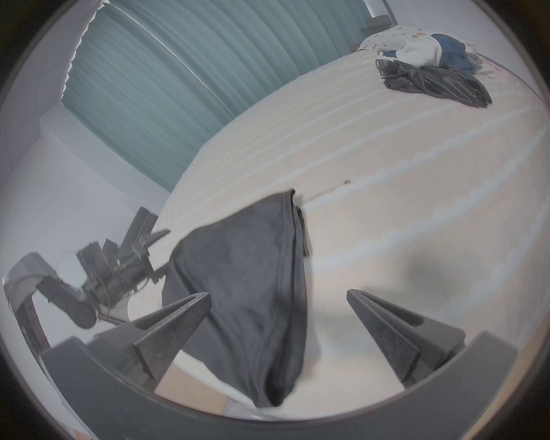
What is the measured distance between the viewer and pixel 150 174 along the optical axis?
69.65 inches

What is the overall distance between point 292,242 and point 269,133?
373mm

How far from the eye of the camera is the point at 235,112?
1.290 metres

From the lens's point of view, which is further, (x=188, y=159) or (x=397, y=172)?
(x=188, y=159)

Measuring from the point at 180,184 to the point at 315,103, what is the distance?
34.94 inches

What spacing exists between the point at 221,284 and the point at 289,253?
0.352 feet

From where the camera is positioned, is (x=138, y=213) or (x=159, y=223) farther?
(x=138, y=213)

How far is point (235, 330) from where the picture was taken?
14.1cm

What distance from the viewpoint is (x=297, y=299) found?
0.126 meters

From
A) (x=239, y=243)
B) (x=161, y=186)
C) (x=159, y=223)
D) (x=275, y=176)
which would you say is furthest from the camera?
(x=161, y=186)

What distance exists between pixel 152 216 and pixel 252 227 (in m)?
2.396

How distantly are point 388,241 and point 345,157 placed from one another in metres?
0.137

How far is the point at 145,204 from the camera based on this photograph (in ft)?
5.675

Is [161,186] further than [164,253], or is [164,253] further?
[161,186]

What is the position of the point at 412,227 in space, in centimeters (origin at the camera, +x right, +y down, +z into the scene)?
(12.7, 0.7, 10.7)

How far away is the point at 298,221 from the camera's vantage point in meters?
0.170

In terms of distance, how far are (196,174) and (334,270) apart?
768 millimetres

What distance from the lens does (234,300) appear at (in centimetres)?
16.1

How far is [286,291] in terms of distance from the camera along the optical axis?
0.442 feet

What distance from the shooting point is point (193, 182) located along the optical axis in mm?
636

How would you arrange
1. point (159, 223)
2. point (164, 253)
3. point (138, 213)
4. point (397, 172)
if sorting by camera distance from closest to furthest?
point (397, 172) → point (164, 253) → point (159, 223) → point (138, 213)

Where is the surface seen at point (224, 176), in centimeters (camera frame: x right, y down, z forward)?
(-15.0, -13.1, 42.1)

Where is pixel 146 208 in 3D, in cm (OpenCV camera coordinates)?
(-185.8, -17.9, 174.2)
